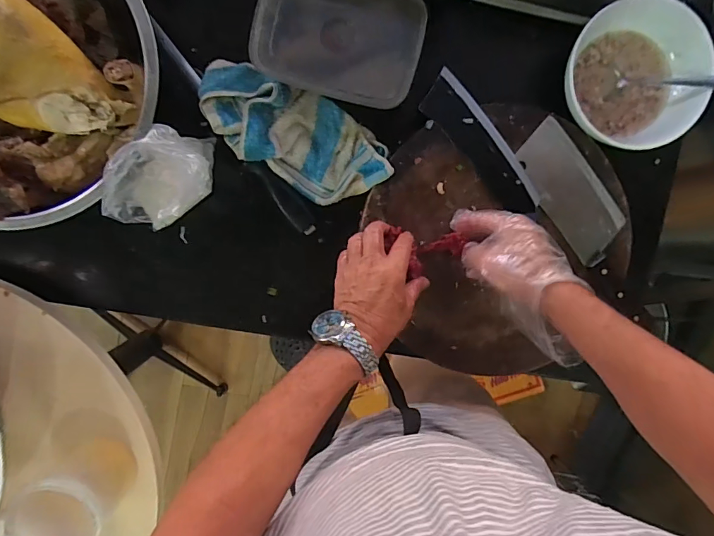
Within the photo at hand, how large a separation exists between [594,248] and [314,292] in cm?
35.4

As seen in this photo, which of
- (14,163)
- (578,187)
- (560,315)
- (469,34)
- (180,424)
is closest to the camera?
(560,315)

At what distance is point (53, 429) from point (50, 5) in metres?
0.475

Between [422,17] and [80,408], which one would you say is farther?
[80,408]

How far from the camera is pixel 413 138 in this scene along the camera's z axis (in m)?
0.513

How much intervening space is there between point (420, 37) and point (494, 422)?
455 millimetres

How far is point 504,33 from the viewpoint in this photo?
61.8 cm

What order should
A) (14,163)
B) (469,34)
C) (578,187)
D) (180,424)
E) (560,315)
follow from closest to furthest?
(560,315)
(14,163)
(578,187)
(469,34)
(180,424)

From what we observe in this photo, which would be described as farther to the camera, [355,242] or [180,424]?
[180,424]

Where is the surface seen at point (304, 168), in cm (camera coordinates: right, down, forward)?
(-6.6, -12.4, 53.8)

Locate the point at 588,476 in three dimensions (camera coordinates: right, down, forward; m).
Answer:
(0.669, 0.602, 1.244)

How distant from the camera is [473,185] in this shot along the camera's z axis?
533 millimetres

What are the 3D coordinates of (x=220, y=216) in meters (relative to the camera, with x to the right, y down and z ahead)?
(-0.181, -0.069, 0.572)

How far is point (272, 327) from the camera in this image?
0.565 m

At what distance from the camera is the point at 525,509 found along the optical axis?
258mm

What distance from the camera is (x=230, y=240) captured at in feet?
1.890

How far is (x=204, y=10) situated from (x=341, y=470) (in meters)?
0.565

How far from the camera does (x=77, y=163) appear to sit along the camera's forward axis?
474mm

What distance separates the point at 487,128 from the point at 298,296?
0.312 metres

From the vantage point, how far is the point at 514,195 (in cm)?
52.6

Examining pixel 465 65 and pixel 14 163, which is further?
pixel 465 65

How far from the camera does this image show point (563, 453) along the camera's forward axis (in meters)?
1.265

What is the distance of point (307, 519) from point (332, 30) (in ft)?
1.591
